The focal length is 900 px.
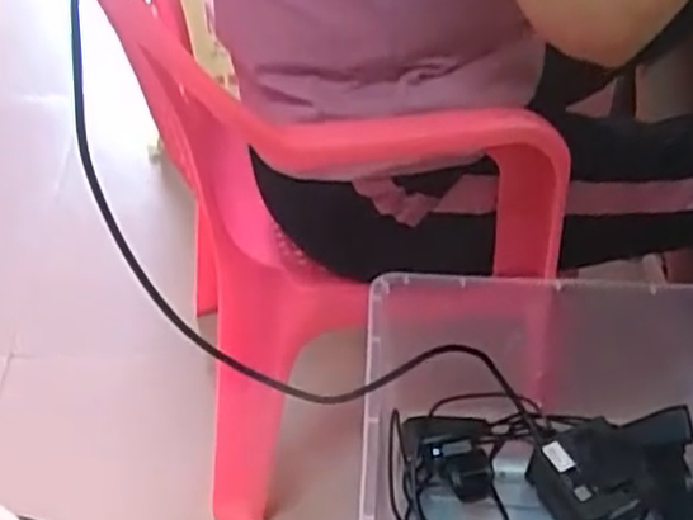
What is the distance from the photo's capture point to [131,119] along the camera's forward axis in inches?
55.82

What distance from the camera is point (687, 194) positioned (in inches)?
29.04

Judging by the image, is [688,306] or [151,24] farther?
[688,306]

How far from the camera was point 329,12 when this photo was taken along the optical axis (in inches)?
24.66

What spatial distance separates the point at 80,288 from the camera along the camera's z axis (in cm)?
145.3

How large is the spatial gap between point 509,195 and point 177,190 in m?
0.852

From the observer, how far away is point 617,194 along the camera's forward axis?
737 millimetres

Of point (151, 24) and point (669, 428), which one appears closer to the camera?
point (151, 24)

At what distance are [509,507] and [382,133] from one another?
0.343 m

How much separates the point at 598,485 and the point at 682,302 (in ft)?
0.607

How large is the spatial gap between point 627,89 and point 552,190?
43.3 cm

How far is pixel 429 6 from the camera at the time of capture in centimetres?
64.9

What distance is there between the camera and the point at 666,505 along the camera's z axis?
69.5 cm

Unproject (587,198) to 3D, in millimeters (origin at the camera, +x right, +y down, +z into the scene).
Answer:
(201, -50, 736)

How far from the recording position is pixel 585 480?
27.02 inches

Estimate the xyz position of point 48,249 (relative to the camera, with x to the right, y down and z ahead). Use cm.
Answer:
(-47.4, -1.3, 149.0)

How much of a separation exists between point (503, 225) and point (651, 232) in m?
0.149

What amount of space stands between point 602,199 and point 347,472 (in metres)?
0.562

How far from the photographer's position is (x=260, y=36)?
2.073ft

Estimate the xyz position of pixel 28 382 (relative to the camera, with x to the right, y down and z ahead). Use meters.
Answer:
(-0.394, 0.156, 1.148)
